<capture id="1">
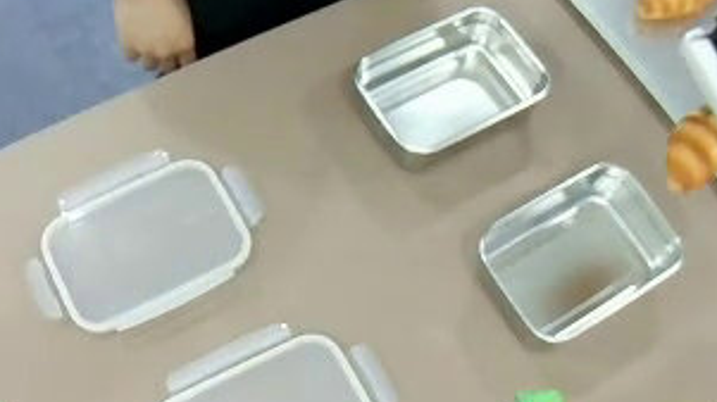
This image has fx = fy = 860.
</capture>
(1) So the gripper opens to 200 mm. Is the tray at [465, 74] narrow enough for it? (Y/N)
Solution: Y
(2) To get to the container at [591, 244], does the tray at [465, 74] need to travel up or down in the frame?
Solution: Down
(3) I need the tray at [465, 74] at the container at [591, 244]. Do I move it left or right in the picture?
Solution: Right
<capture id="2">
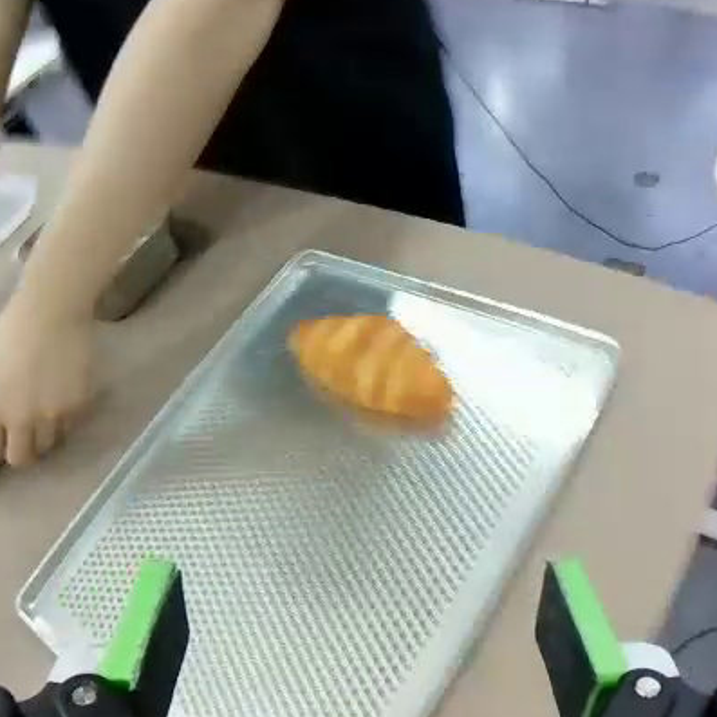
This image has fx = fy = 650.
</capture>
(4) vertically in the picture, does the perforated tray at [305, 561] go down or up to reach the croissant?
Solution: Up
